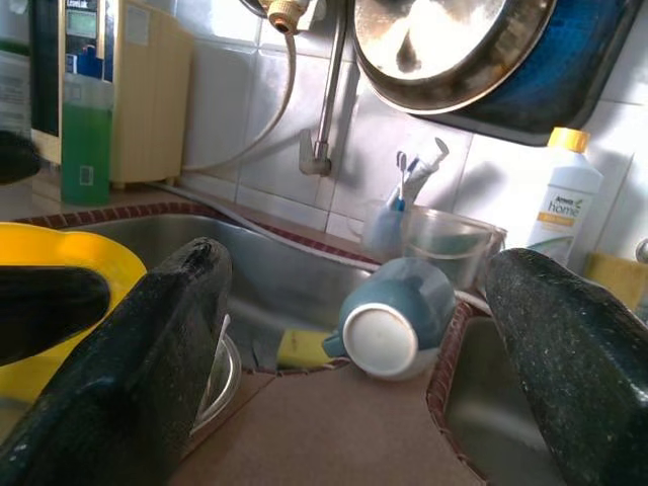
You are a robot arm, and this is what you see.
In the depth comparison of pixel (244, 240) and pixel (22, 145), the closer one is pixel (22, 145).
From the viewpoint of this photo, pixel (513, 318) is 0.092 metres away.
Between pixel (367, 138) and pixel (584, 305), the distance is 0.590 metres.
The distance separating pixel (513, 318) and pixel (563, 347) is roughly 0.019 metres.
A straight line from pixel (244, 240) to pixel (22, 145) would be 0.503 metres long.
The z-distance from the camera to pixel (584, 305) is 0.071 metres.
The nearer to the camera, of pixel (491, 268) and pixel (367, 138), is pixel (491, 268).
The estimated depth of pixel (563, 347) from the camera is 0.073 metres.
